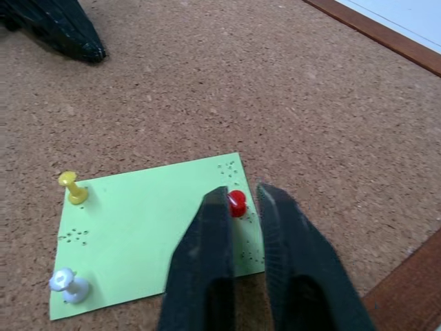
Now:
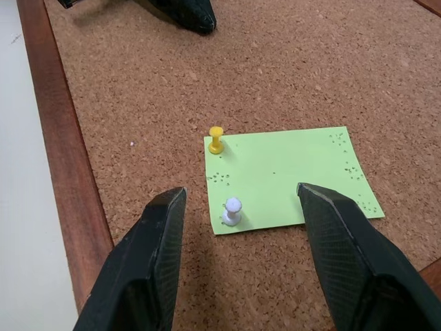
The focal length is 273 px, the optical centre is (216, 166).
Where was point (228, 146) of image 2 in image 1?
[94, 192]
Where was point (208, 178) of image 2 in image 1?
[60, 237]
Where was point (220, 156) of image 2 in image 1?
[81, 206]
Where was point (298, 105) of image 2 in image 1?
[187, 133]
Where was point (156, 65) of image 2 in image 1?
[29, 102]
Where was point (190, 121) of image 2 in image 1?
[54, 165]
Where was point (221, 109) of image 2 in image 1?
[95, 146]
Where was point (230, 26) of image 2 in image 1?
[124, 51]
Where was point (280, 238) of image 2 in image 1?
[140, 313]
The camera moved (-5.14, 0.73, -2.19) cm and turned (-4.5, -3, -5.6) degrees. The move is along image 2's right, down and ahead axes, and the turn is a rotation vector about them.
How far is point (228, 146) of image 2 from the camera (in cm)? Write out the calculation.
Match in image 1: (94, 192)
Lens distortion: small
With the camera's turn undone = (94, 192) rotated by (4.5, 3, 5.6) degrees = (110, 159)
Disparity in x = 110 − 228 = -118 px
Pixels from centre = 110 − 216 = -106 px
Depth = (focal length × move right − pixels from centre × move ahead) / disparity = (273 × (-5.14) − (-106) × (-2.19)) / (-118) = (-1403.22 − 232.14) / (-118) = -1635.36 / (-118) = 13.9 cm
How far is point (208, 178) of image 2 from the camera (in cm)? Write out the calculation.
Match in image 1: (60, 237)
Lens distortion: small
With the camera's turn undone = (60, 237) rotated by (4.5, 3, 5.6) degrees = (76, 199)
Disparity in x = 76 − 208 = -132 px
Pixels from centre = 76 − 216 = -140 px
Depth = (focal length × move right − pixels from centre × move ahead) / disparity = (273 × (-5.14) − (-140) × (-2.19)) / (-132) = (-1403.22 − 306.6) / (-132) = -1709.82 / (-132) = 13.0 cm
